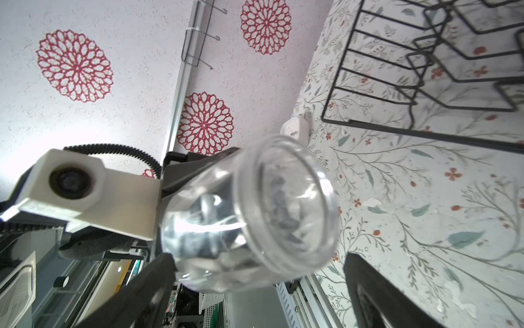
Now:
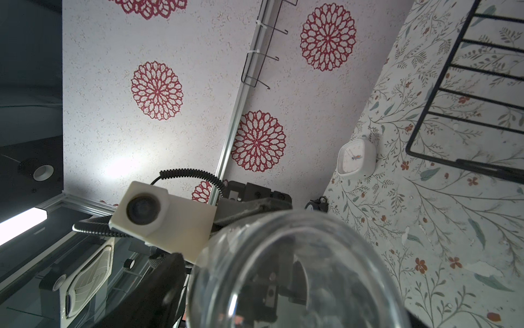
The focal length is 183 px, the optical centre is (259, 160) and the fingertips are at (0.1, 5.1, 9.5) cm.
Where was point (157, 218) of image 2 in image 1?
[93, 190]
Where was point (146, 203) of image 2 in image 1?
[74, 175]
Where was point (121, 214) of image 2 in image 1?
[42, 187]
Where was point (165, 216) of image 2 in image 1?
[103, 188]
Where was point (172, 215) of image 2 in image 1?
[111, 188]
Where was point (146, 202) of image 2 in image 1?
[75, 174]
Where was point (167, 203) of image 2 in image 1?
[103, 174]
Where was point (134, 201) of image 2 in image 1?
[58, 173]
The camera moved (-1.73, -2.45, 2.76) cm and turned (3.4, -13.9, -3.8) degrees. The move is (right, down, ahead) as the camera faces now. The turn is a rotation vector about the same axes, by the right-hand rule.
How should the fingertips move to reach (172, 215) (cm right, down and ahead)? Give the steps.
In image 1: (111, 188)
Lens distortion: small, but non-square pixels can throw off triangulation
Estimated depth ≈ 13.9 cm
Right of the camera ≈ -6.6 cm
Down from the camera ≈ 3.9 cm
Offset = (right, down, depth) − fingertips = (-6.6, 3.9, 13.9) − (0.1, 5.1, 9.5) = (-6.7, -1.2, 4.4) cm
Between the fingers? no
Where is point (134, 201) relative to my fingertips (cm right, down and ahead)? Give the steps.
In image 1: (58, 173)
Lens distortion: small, but non-square pixels can throw off triangulation
Estimated depth ≈ 12.3 cm
Right of the camera ≈ -8.4 cm
Down from the camera ≈ 2.6 cm
Offset = (right, down, depth) − fingertips = (-8.4, 2.6, 12.3) − (0.1, 5.1, 9.5) = (-8.5, -2.5, 2.8) cm
Between the fingers? no
